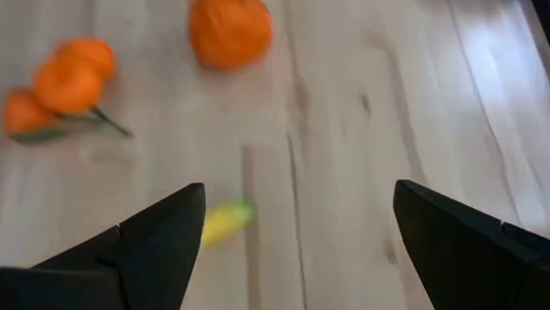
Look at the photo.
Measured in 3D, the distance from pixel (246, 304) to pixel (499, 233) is 0.22 meters.
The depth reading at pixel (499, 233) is 0.07 meters.
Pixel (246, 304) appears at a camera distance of 0.26 meters.
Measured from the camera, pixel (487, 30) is 0.41 meters away.
